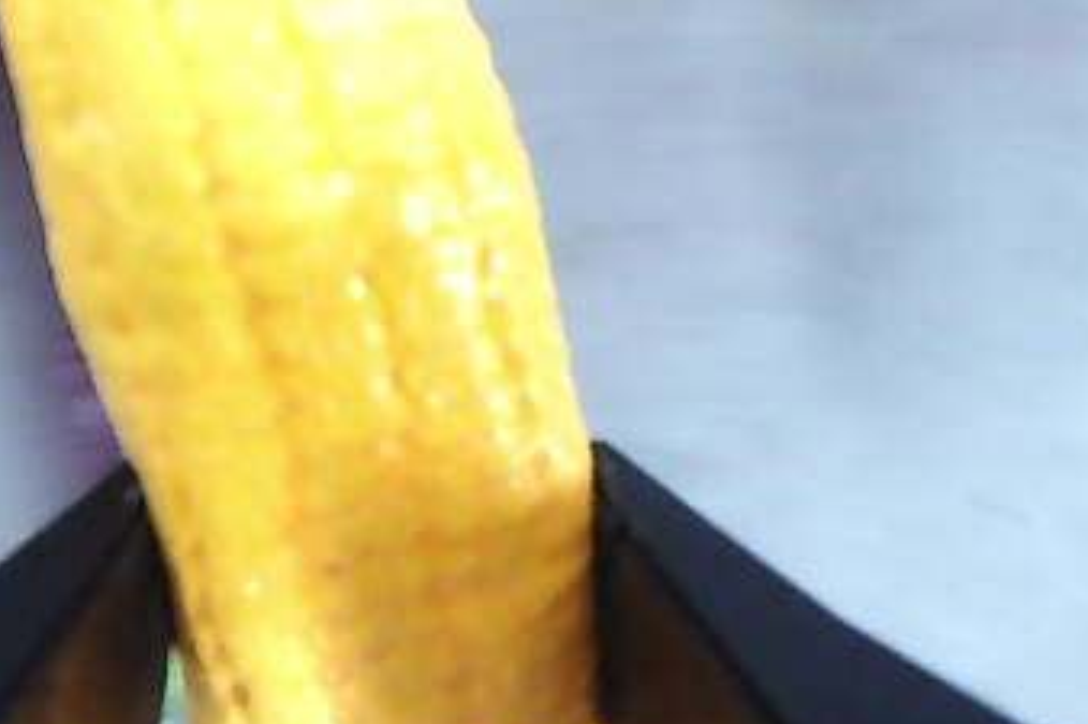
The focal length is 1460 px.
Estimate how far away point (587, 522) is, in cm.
17.7
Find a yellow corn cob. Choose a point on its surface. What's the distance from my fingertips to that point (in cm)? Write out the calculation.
Where the fingertips would meet: pixel (377, 493), depth ≈ 13.3 cm
Yellow corn cob: pixel (294, 210), depth ≈ 16.1 cm
Forward = object depth - fingertip depth = 16.1 - 13.3 = 2.8 cm
Right of the fingertips ≈ -0.9 cm
Down from the fingertips ≈ -2.6 cm
Straight-line distance = √(forward² + right² + down²) = √(2.8² + (-0.9)² + (-2.6)²) = 3.9 cm
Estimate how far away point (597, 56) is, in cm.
34.2
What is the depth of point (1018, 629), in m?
0.10
